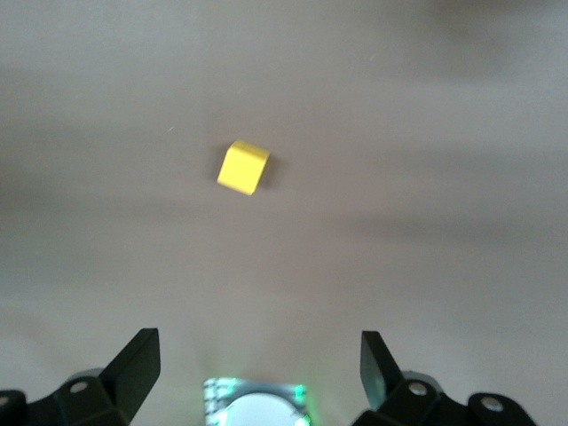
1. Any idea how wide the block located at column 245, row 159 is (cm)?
About 5.0 cm
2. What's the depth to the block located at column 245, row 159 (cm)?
About 44.2 cm
